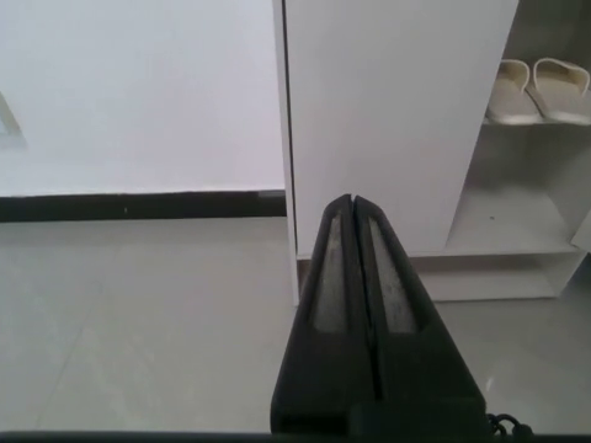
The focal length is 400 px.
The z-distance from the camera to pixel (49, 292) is 76.7 centimetres.
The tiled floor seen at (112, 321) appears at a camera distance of 71.6 centimetres.
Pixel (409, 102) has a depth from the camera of 46.5 centimetres.
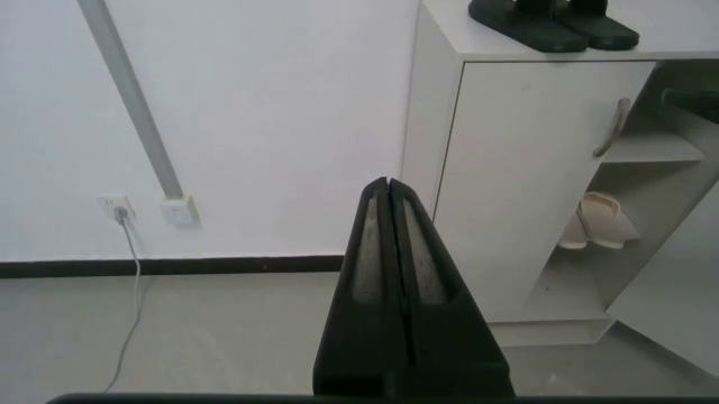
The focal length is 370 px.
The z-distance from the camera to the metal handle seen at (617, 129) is 48.4 centimetres.
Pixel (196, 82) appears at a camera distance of 70.8 centimetres.
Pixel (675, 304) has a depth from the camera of 72.5 centimetres.
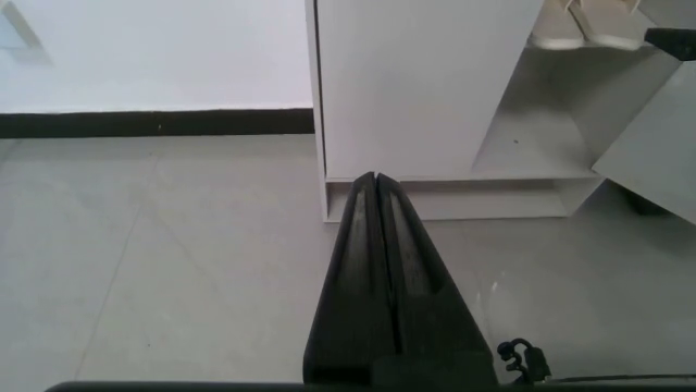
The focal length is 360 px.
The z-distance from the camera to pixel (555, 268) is 64.7 centimetres.
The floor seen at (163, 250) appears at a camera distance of 64.7 centimetres.
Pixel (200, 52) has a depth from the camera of 66.5 centimetres.
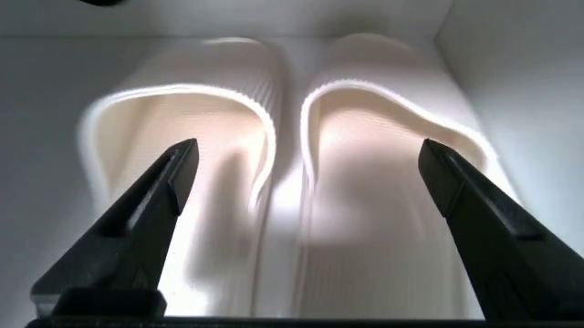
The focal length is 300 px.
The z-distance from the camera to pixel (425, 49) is 23.9 centimetres.
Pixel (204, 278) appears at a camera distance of 14.1 centimetres.
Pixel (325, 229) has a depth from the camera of 15.1 centimetres.
